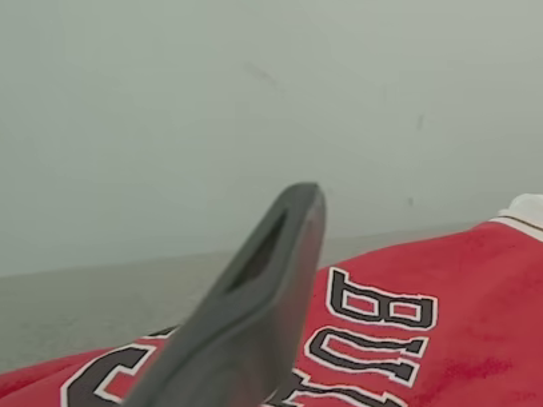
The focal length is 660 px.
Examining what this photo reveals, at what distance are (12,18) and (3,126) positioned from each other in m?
0.13

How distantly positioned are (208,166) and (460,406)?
54.6 centimetres

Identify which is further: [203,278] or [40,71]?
[40,71]

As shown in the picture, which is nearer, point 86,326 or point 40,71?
point 86,326

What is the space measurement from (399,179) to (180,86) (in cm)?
25.8

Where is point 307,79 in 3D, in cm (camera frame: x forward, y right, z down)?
(70.6, 3.5, -13.0)

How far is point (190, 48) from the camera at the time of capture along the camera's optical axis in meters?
0.73

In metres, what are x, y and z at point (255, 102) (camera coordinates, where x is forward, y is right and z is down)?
(0.738, -0.018, -0.109)

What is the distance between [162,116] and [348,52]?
227mm

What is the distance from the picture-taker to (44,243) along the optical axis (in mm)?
921

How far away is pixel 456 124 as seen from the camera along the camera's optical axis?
2.219 ft

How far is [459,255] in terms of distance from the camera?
0.35m

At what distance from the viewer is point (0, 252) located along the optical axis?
0.95 m

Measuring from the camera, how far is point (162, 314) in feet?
1.56

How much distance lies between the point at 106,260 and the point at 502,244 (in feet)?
2.10

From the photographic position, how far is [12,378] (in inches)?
14.47

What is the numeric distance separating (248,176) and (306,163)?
71 mm

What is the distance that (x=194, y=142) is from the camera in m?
0.79

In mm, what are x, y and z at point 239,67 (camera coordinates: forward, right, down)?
(724, -35, -144)

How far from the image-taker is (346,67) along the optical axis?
686 mm
